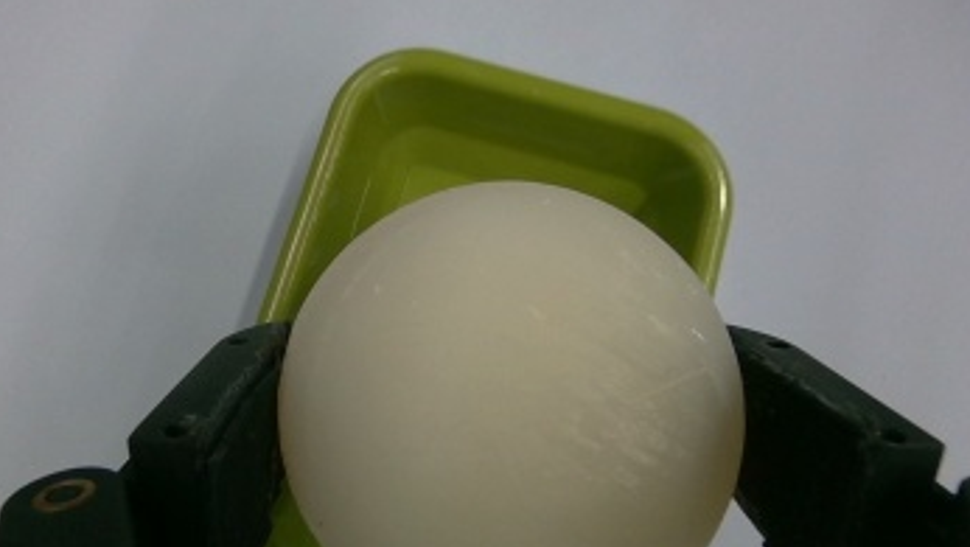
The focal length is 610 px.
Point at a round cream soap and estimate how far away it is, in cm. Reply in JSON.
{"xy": [514, 391], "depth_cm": 7.4}
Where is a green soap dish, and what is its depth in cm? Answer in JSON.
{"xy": [444, 119], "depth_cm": 15.0}
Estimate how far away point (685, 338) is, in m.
0.077
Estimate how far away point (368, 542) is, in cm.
7.7
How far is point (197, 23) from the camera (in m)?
0.177
